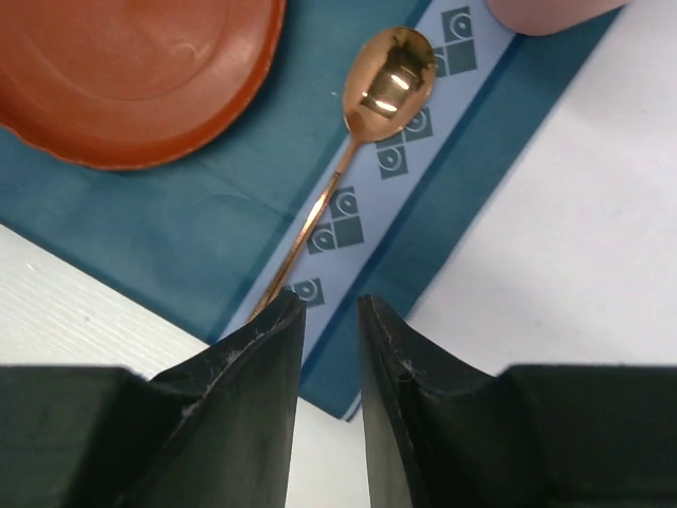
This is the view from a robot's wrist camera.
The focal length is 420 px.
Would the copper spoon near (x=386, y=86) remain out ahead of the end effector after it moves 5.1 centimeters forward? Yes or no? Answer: yes
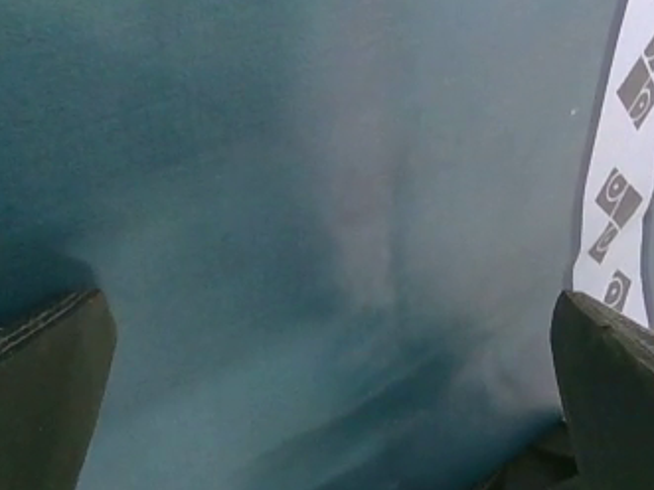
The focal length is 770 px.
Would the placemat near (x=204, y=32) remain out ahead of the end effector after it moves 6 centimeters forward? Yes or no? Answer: no
